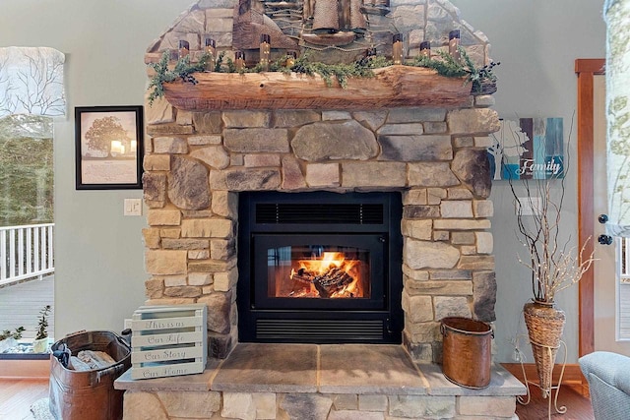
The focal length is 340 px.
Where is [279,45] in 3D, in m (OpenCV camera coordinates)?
(-0.20, -0.89, 1.85)

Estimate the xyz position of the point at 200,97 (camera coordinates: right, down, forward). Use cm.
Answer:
(-57, -56, 171)

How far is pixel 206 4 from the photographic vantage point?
6.08 ft

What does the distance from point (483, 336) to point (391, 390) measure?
0.50 meters

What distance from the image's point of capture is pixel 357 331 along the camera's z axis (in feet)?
6.84

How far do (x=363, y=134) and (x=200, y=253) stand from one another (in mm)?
1104

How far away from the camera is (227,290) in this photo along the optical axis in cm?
189

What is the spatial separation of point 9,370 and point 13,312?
1.41 feet

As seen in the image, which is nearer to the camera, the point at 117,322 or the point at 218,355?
the point at 218,355

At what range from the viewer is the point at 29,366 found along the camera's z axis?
241 centimetres

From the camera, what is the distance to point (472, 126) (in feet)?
5.98

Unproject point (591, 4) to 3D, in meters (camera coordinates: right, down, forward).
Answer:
(1.86, -1.38, 2.29)

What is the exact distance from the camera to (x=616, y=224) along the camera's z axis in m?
0.44

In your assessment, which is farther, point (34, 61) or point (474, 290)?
point (34, 61)

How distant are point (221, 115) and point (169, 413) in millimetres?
1535

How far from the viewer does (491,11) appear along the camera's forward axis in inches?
90.5

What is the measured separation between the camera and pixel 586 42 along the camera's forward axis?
2.29m

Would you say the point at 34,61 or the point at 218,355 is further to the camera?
the point at 34,61

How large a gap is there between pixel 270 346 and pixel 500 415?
124cm

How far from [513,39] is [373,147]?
1.38 m

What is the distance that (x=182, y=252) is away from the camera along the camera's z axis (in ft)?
6.13
